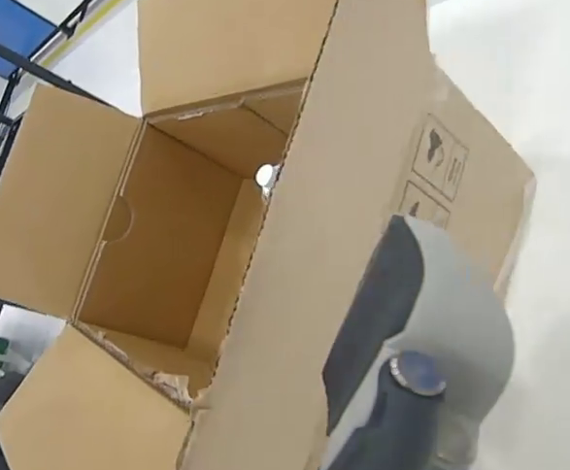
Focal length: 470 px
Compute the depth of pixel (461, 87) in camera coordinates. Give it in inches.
About 17.4 inches
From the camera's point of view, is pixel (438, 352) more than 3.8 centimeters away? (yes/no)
Yes
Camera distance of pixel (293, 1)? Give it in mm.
About 323 millimeters
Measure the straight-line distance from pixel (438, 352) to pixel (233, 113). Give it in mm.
About 351 millimeters
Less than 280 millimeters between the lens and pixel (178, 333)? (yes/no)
No
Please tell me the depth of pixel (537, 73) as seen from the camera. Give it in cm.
About 40.5 centimeters
